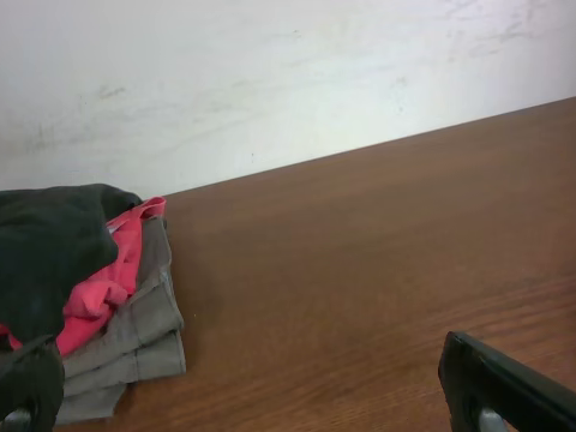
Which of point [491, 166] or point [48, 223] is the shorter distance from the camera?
Pretty sure it's point [48, 223].

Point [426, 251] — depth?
Close to 0.415 meters.

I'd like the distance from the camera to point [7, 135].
Maybe 0.501 meters.

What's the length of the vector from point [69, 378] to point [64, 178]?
Around 0.374 meters, point to point.

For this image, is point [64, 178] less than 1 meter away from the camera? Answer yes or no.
yes

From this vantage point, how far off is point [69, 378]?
That's 0.266 meters.

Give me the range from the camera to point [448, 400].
Roughly 0.095 meters from the viewpoint.

